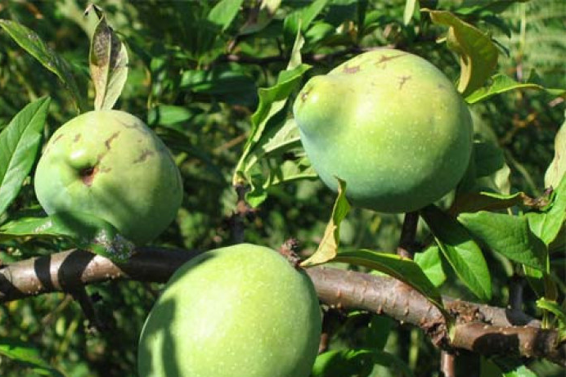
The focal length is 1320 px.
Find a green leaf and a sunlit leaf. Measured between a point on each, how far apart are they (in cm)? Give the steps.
Green leaf: at (11, 163), depth ≈ 46.9 cm
Sunlit leaf: at (107, 65), depth ≈ 45.5 cm
Gap across the image ≈ 4.9 cm
Depth gap = 46.9 − 45.5 = 1.4 cm
Straight-line distance = √(gap across the image² + depth gap²) = √(4.9² + 1.4²) = 5.1 cm
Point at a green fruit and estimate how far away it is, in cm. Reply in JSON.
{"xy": [226, 347], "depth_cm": 39.0}
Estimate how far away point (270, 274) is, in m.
0.40
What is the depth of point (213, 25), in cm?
54.6
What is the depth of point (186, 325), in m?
0.40
